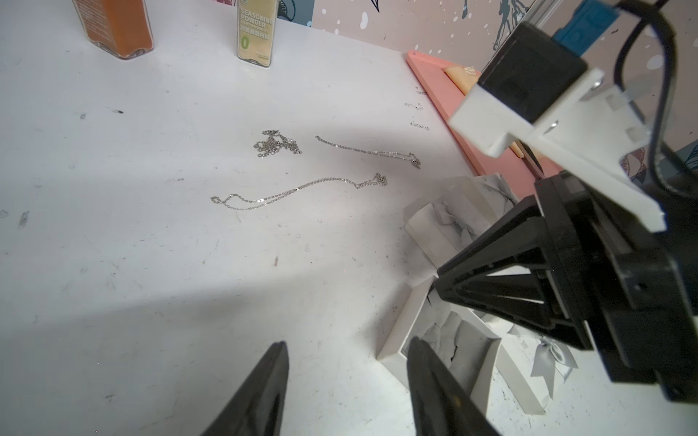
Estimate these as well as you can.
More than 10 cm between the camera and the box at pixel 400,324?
yes

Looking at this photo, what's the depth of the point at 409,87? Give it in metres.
0.48 m

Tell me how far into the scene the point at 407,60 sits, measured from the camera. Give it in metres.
0.53 m

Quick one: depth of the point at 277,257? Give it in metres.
0.20 m

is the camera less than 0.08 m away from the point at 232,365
no

